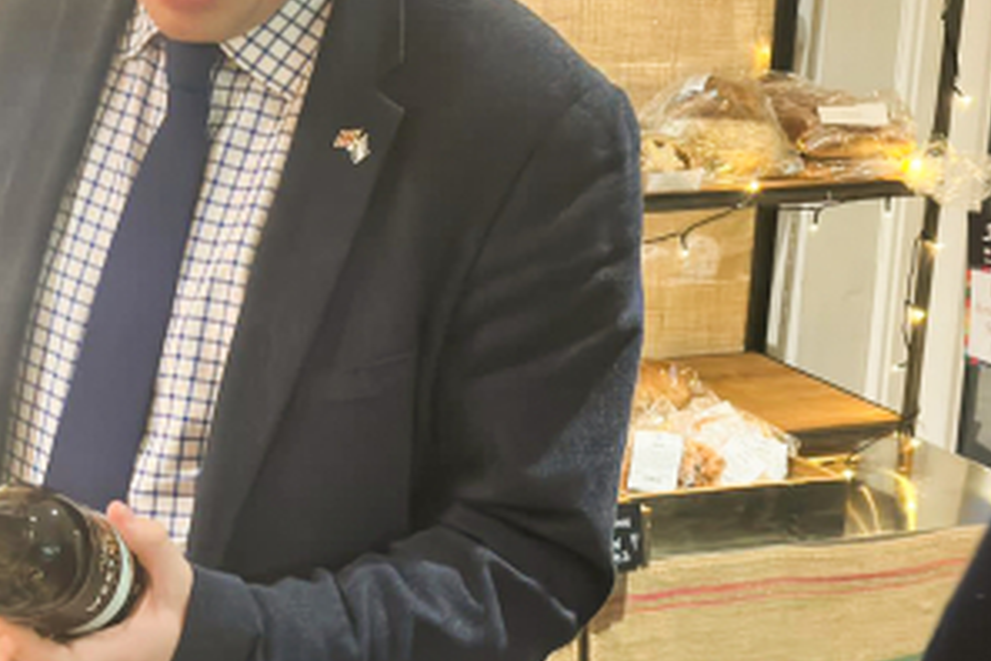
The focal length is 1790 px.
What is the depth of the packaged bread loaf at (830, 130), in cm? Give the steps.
Edge pixels: (772, 110), (917, 143)
Actual span ~ 21.0 cm
Span in pixels = sqrt((917 - 772)**2 + (143 - 110)**2) = 149 px
Depth = focal length * actual span / span in pixels = 1790 * 21.0 / 149 = 252.3 cm
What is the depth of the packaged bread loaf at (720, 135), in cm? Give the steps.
Edge pixels: (643, 154), (797, 154)
Actual span ~ 21.2 cm
Span in pixels = 797 - 643 = 154 px
Depth = focal length * actual span / span in pixels = 1790 * 21.2 / 154 = 246.4 cm
